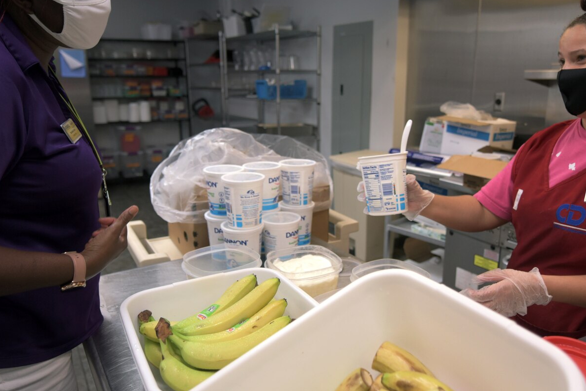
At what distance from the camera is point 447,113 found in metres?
3.50

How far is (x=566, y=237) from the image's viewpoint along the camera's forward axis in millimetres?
1305

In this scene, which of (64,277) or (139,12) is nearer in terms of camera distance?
(64,277)

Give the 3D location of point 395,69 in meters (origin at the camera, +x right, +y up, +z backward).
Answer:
(0.94, 1.15, -4.19)

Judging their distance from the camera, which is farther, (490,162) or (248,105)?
(248,105)

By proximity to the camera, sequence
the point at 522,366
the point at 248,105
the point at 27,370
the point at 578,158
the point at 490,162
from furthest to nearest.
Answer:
the point at 248,105, the point at 490,162, the point at 578,158, the point at 27,370, the point at 522,366

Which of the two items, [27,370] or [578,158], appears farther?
[578,158]

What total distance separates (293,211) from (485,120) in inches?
79.4

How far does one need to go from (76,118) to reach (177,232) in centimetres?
90

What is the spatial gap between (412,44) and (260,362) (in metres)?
3.92

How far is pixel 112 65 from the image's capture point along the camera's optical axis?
26.8ft

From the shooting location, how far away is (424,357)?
76cm

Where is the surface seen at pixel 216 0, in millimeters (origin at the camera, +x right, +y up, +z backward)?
(-1326, 3455, -8379)

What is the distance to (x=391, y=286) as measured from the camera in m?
0.81

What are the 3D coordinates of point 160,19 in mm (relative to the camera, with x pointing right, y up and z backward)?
(-2301, 3095, -8391)

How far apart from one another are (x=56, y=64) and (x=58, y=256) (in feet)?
2.18

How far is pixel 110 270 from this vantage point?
4227 millimetres

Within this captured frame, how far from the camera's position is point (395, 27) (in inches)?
162

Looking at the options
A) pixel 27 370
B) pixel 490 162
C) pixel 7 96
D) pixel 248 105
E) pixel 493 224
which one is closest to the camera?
pixel 7 96

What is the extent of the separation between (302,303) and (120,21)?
8.16 m

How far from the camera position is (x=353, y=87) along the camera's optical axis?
4.93 meters

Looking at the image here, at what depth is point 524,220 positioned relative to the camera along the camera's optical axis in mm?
1432

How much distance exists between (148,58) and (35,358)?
777cm
